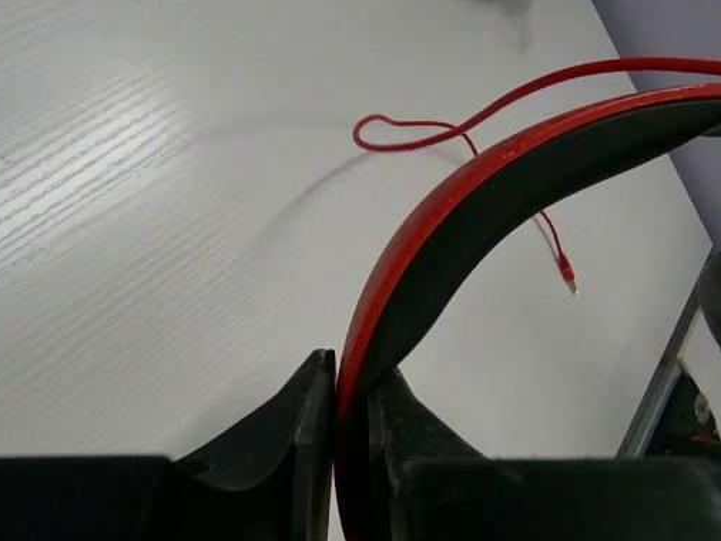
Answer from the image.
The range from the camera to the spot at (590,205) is 50 cm.
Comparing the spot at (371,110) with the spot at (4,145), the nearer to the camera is the spot at (4,145).
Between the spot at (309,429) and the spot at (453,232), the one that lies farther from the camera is the spot at (453,232).
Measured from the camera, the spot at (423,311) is 11 cm away.
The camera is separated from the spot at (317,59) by 35 cm.
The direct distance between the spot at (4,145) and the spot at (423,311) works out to 22 cm.
